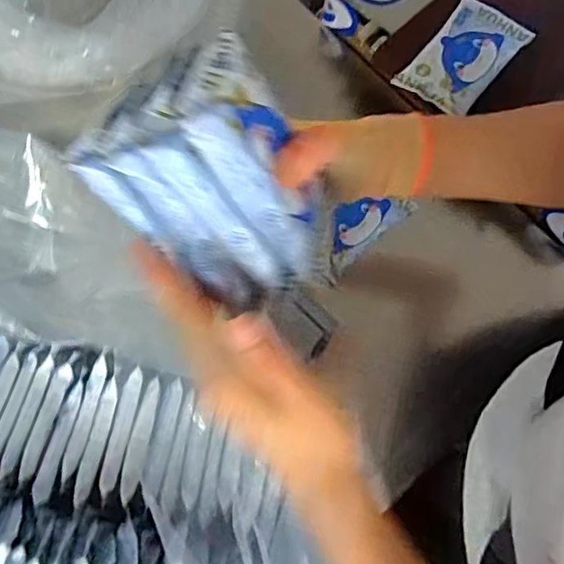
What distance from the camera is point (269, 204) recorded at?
277 millimetres

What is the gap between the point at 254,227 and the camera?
0.29 m

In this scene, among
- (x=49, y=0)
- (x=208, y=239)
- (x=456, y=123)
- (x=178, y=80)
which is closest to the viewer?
(x=178, y=80)

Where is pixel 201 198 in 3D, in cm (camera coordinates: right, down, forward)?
(-4.0, -4.2, 26.7)

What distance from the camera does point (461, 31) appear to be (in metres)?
0.60

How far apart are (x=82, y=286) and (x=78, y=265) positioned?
0.073ft

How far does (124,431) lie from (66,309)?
13.2 cm

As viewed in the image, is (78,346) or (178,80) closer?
(178,80)

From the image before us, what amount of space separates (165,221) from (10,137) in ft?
0.81

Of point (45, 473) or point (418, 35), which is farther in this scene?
point (418, 35)

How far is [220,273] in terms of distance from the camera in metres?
0.31

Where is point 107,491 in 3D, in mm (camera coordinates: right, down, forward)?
(-166, 195, 527)

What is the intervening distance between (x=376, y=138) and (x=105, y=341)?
1.154ft

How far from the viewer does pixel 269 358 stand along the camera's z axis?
25.4 cm

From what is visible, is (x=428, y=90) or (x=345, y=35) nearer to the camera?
(x=428, y=90)

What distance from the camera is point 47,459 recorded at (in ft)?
1.74

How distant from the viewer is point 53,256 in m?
0.51

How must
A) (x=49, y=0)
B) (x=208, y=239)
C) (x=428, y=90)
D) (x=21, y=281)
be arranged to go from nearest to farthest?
(x=208, y=239) < (x=21, y=281) < (x=428, y=90) < (x=49, y=0)

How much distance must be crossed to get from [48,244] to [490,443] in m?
0.42

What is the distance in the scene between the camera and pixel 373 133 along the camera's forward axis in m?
0.34

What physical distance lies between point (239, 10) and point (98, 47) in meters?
0.23

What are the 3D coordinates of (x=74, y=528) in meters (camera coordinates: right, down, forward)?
(-0.195, 0.227, 0.522)

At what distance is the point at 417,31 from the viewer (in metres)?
0.62
